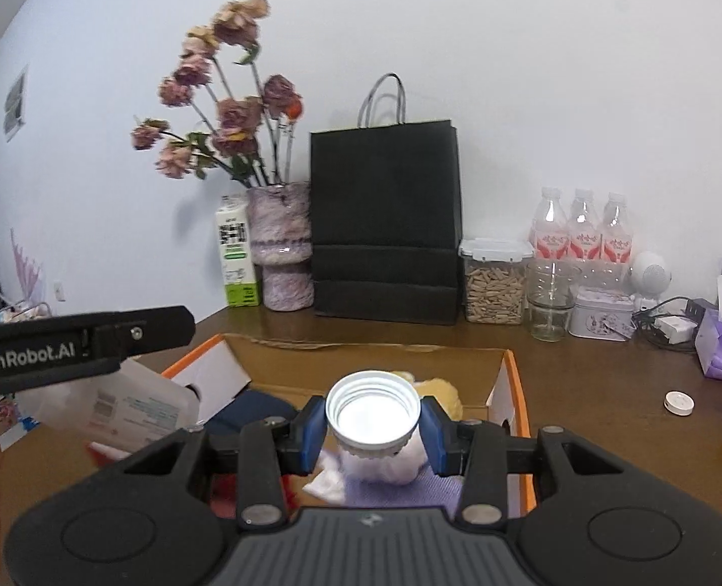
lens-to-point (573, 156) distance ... 0.56 m
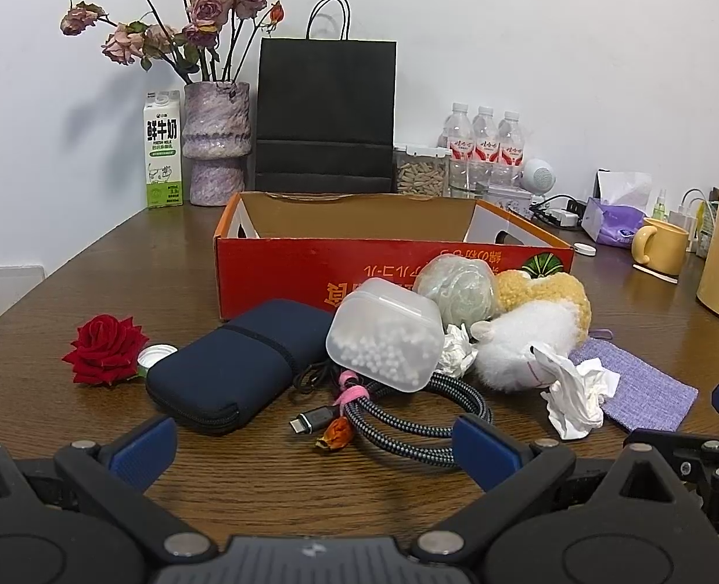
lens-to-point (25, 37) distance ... 0.68 m
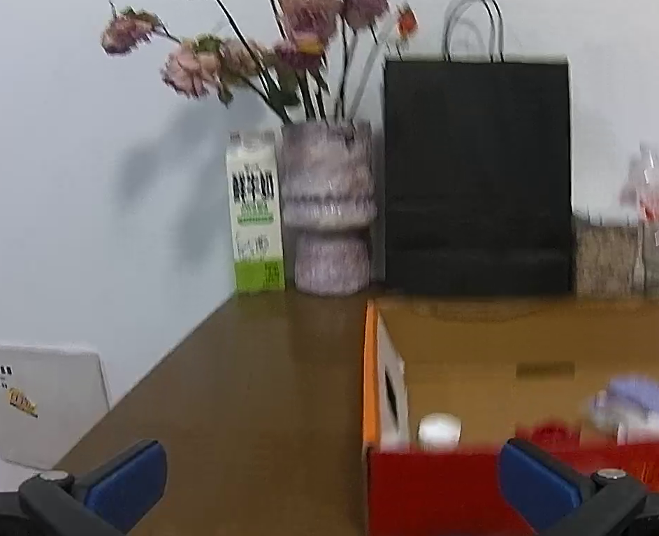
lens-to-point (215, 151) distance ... 0.85 m
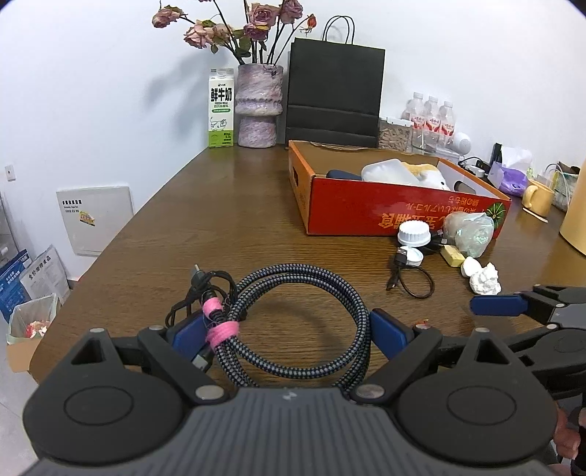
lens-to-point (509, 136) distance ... 0.79 m
